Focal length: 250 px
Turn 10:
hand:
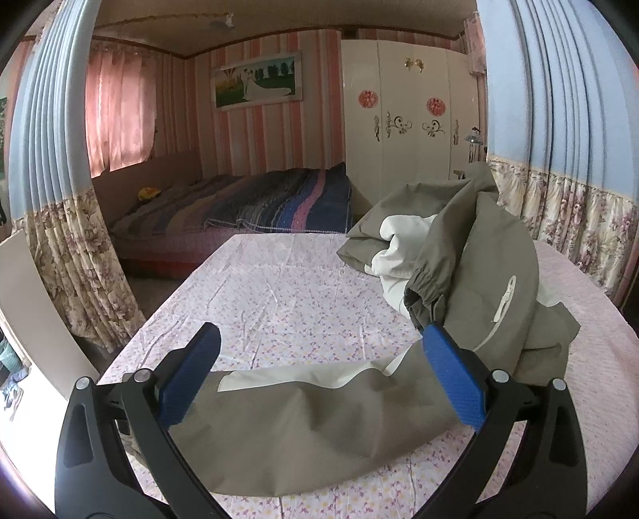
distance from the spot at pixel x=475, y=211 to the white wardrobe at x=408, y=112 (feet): 8
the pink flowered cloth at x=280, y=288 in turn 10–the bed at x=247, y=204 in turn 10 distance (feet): 5
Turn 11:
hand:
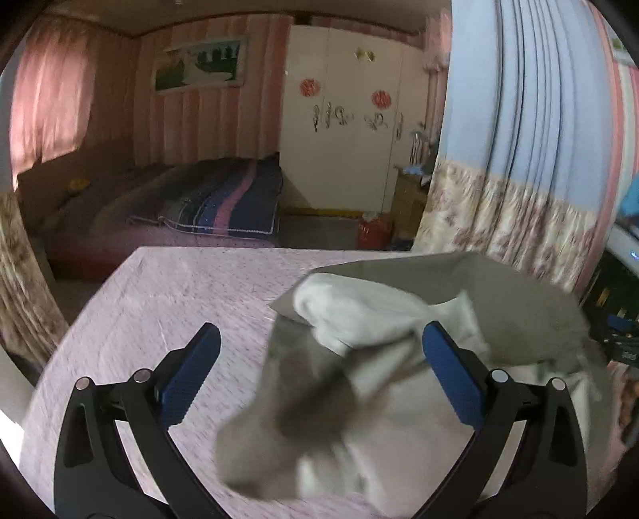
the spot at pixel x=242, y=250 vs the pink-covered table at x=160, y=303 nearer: pink-covered table at x=160, y=303
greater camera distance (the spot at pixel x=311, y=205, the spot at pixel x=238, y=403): spot at pixel x=311, y=205
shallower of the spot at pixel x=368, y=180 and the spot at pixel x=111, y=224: spot at pixel x=111, y=224
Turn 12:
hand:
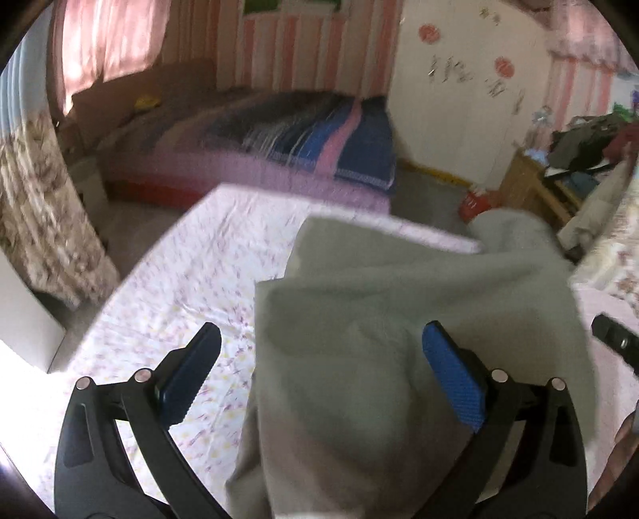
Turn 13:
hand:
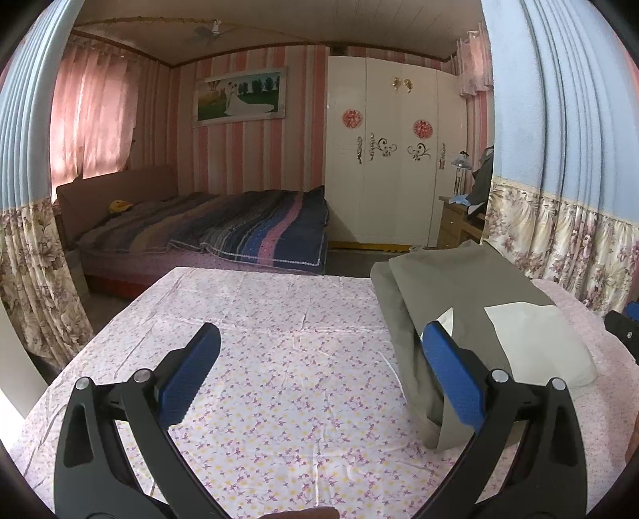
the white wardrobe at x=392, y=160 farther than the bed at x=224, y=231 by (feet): 3
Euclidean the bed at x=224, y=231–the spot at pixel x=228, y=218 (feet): 1
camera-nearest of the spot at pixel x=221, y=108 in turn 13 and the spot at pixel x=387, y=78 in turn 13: spot at pixel x=387, y=78 in turn 13
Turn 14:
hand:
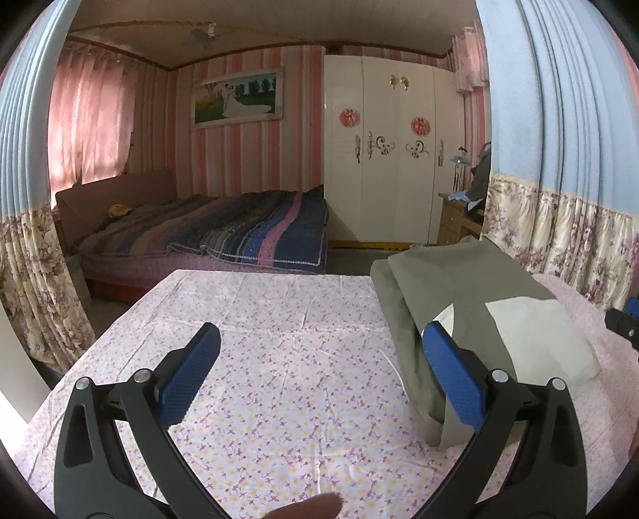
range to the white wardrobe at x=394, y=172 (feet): 8
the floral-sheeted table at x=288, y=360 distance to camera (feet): 1
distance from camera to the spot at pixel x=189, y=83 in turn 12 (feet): 7
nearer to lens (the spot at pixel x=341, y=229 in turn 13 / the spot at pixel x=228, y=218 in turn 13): spot at pixel x=228, y=218 in turn 13
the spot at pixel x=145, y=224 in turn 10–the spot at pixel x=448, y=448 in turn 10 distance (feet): 7
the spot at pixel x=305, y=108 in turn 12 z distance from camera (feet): 5
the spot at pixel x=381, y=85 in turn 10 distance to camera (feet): 7
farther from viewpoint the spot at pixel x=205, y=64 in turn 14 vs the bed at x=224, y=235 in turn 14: spot at pixel x=205, y=64 in turn 14
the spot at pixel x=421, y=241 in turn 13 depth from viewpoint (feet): 9
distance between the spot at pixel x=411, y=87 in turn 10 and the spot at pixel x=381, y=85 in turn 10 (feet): 1
